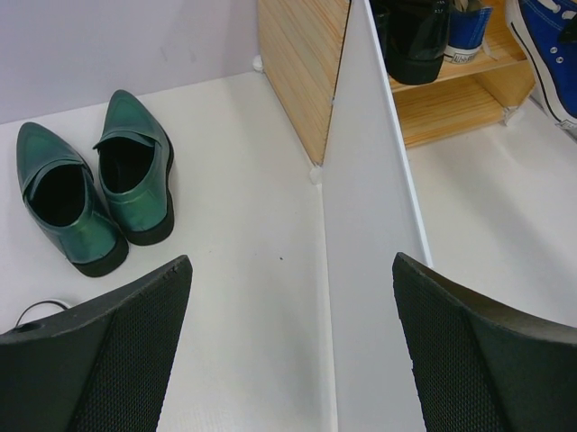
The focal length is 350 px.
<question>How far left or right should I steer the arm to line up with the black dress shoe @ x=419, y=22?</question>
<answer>Right: 0.161 meters.</answer>
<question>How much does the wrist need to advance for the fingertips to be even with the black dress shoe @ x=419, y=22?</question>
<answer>About 0.390 meters.</answer>
